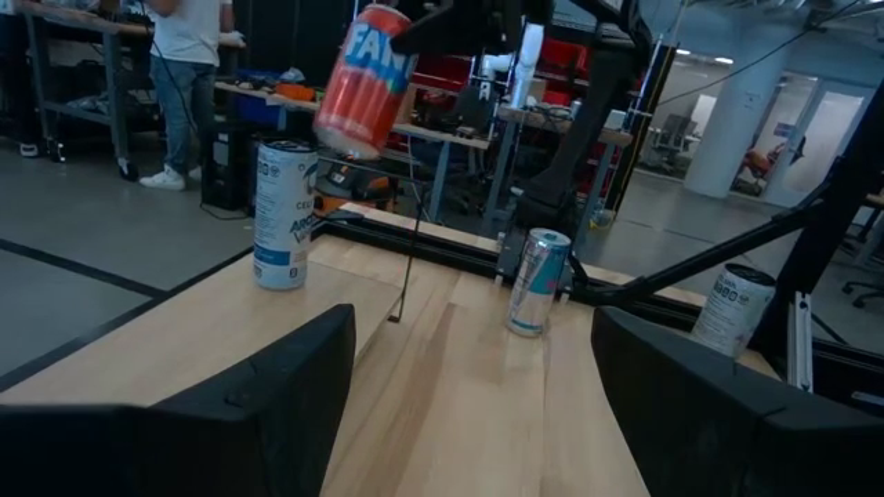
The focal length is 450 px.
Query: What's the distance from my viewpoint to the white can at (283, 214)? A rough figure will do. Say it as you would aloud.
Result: Four hundred fifty-six millimetres
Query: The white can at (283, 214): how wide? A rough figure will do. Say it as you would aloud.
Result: Fifty-three millimetres
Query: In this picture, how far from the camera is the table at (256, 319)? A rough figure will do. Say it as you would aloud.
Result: Four hundred twenty-nine millimetres
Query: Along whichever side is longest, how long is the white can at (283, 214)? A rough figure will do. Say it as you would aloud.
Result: One hundred fifty-nine millimetres
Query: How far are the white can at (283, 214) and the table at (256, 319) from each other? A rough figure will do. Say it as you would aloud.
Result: One hundred eight millimetres
